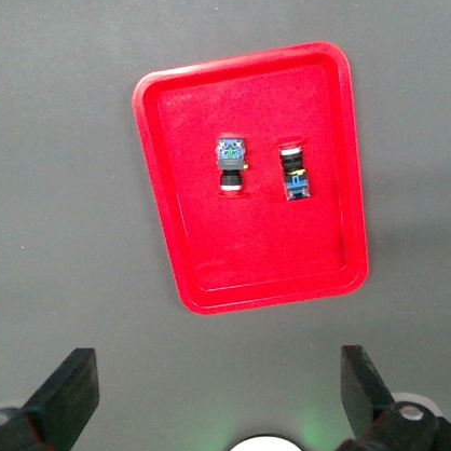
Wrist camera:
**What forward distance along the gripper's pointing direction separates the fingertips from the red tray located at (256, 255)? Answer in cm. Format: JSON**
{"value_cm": 43.2}

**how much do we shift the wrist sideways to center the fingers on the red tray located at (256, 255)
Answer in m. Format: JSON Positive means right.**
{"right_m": 0.022}

